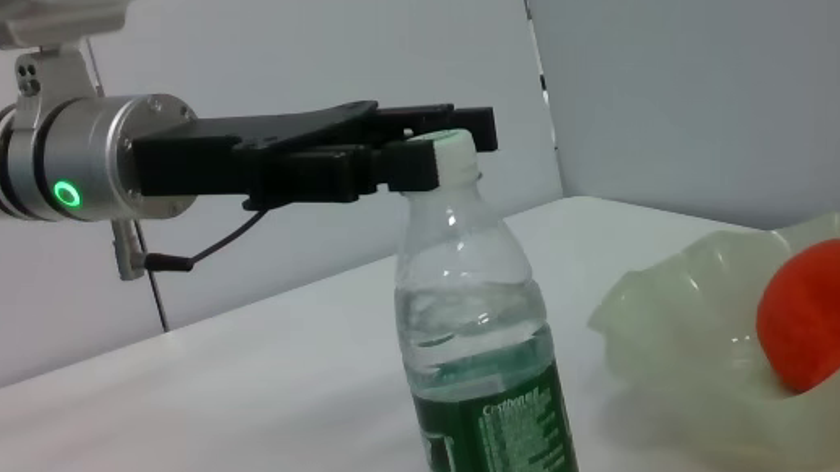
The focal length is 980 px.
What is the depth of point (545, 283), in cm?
75.4
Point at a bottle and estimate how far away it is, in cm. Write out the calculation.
Location: (474, 334)
Edges: (401, 344), (544, 315)
Apparent size = √((544 - 401)² + (344 - 315)²) = 146 px
Physical size ≈ 5.8 cm
Depth = focal length · physical size / apparent size = 980 · 5.8 / 146 = 38.9 cm
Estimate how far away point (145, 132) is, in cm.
43.8
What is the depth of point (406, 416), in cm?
56.9
